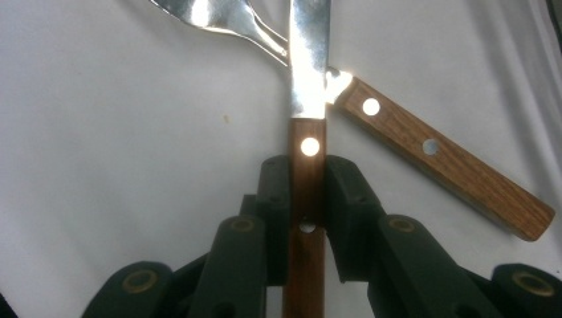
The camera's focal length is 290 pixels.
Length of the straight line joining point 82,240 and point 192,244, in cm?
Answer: 4.2
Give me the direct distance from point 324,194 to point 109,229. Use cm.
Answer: 8.4
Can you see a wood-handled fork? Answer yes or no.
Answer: Yes.
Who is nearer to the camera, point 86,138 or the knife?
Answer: knife
